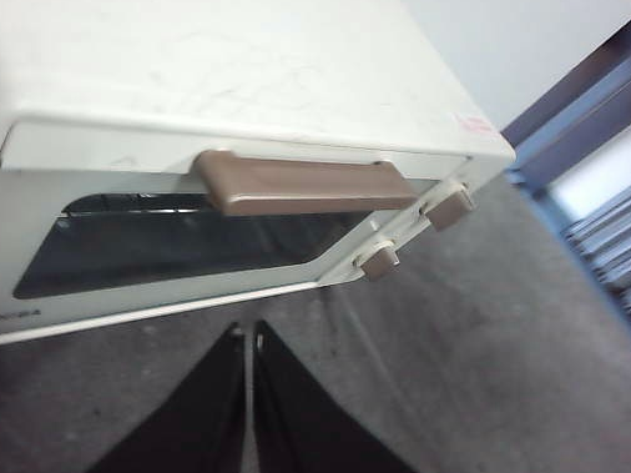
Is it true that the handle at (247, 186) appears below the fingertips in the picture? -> No
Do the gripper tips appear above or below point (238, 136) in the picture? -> Below
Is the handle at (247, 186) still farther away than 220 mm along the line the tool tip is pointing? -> No
